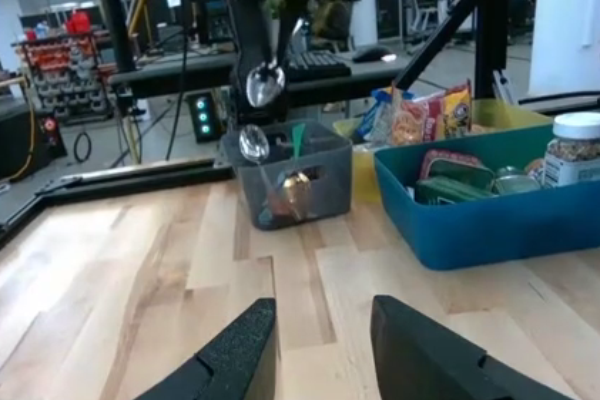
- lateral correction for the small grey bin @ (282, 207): left
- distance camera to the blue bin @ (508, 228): 0.393 m
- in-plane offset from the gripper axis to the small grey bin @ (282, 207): left: 0.011 m, down: 0.096 m
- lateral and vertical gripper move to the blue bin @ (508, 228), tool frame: right: 0.182 m, down: 0.073 m
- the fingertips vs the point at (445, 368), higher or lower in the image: higher
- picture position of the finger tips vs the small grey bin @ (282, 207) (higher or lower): lower
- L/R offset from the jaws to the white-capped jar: right: 0.249 m
